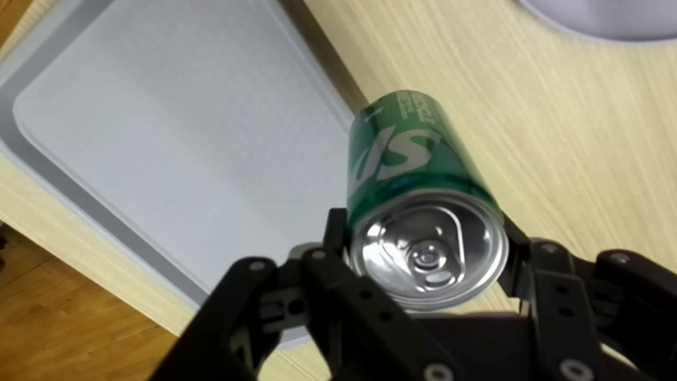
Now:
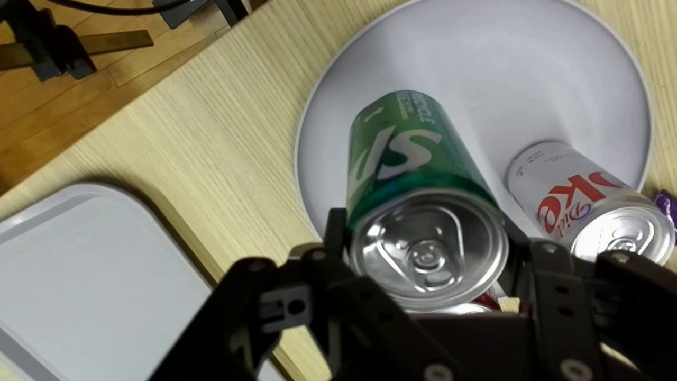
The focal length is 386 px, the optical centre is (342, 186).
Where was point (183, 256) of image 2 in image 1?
[290, 25]
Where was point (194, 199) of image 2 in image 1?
out of view
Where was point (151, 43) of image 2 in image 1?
out of view
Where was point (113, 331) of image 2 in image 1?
[204, 169]
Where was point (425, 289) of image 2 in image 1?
moved
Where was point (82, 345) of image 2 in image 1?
[170, 194]
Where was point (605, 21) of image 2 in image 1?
out of view
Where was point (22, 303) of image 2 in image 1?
[96, 144]
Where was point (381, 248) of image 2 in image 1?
moved
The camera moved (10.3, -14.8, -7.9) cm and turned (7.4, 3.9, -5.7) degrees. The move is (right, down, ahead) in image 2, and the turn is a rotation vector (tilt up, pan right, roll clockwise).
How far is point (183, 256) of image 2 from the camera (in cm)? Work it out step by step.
In image 1: (290, 25)
Lens distortion: small
Corrected for the turn = (290, 25) rotated by (-7.4, -3.9, 5.7) degrees = (279, 74)
Disparity in y = 74 - 256 = -182 px
Pixels from centre = 74 - 186 = -112 px
Depth = (focal length · move down - pixels from centre · move ahead) / disparity = (386 · (-14.8) - (-112) · (-7.9)) / (-182) = (-5712.8 - 884.8) / (-182) = -6597.6 / (-182) = 36.3 cm
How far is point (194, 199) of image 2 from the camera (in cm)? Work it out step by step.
In image 1: out of view, so can't triangulate
Estimated depth ≈ 35.2 cm
